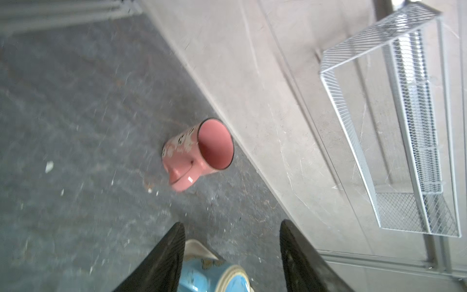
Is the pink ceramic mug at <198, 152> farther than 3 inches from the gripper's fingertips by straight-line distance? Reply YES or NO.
YES

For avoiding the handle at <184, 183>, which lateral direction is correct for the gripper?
Right

